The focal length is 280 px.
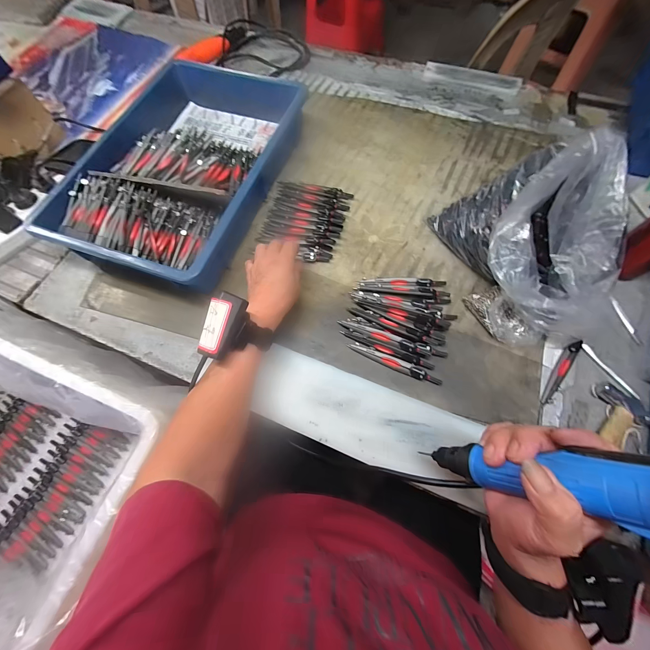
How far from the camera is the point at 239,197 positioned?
41.3 centimetres

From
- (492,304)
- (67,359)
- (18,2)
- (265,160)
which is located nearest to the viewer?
(67,359)

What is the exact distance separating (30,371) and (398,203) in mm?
556

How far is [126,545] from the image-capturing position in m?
0.188

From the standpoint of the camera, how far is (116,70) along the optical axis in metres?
0.665

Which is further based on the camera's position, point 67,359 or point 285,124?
point 285,124

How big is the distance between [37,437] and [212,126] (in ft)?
2.249

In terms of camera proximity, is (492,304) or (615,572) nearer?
(615,572)

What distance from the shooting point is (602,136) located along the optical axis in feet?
0.825

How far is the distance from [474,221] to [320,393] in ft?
1.063

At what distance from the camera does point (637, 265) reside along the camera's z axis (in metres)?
0.405

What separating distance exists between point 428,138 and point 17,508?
3.243 feet

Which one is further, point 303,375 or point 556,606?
point 303,375

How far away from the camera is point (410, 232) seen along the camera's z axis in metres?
0.473

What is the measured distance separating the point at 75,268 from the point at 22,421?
32.1cm

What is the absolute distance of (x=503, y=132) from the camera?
551mm

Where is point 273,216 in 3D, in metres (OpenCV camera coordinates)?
(-0.088, -0.187, 0.484)

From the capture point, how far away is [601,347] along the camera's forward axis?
392 millimetres

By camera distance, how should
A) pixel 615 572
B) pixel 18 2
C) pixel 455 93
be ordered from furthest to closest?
pixel 18 2, pixel 455 93, pixel 615 572

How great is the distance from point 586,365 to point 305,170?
54.1 cm

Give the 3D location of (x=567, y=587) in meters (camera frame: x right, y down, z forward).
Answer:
(0.183, 0.198, 0.211)

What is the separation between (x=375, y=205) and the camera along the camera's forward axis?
0.498 meters

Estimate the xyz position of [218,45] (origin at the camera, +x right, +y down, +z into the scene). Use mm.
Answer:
(-246, -648, 651)
